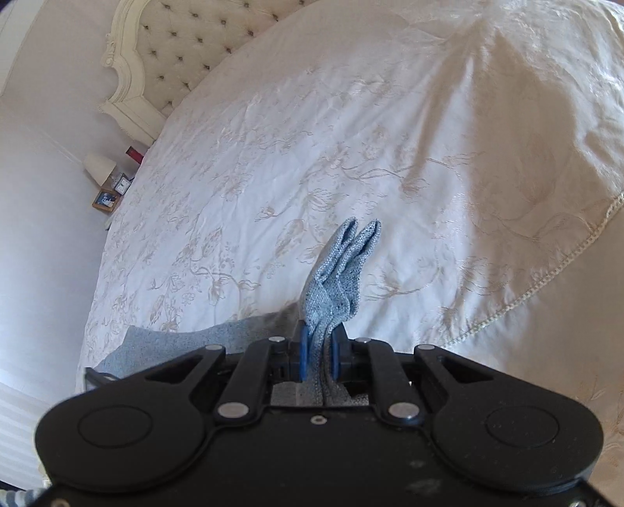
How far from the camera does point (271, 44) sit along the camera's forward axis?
95.8 centimetres

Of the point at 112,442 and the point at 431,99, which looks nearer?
the point at 112,442

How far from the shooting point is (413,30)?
468 mm

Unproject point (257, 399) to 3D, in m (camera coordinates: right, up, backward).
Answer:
(-0.015, -0.033, -0.061)

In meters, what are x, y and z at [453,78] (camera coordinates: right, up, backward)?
(0.182, 0.246, -0.313)

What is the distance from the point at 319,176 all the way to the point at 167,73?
5.003 ft

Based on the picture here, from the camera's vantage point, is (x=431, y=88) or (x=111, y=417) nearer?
(x=111, y=417)

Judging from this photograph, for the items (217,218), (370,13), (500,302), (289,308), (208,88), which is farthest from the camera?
(208,88)

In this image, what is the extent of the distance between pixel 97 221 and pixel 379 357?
88.86 inches

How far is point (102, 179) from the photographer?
156.3cm

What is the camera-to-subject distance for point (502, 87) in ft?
0.783

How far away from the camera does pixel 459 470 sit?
0.122 ft

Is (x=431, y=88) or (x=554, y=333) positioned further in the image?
(x=431, y=88)

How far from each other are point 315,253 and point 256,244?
116 mm

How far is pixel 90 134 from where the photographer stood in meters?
1.427

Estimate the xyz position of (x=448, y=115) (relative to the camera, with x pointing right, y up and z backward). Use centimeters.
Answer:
(15.6, 17.5, -30.3)

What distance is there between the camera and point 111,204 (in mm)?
1661

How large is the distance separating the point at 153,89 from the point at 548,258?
1.910 m

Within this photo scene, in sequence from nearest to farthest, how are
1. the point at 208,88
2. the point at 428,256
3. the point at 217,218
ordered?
the point at 428,256 → the point at 217,218 → the point at 208,88

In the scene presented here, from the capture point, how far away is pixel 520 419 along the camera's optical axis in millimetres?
45

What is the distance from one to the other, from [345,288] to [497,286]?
156 millimetres

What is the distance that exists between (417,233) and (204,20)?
62.56 inches

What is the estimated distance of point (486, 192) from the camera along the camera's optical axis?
0.807 feet
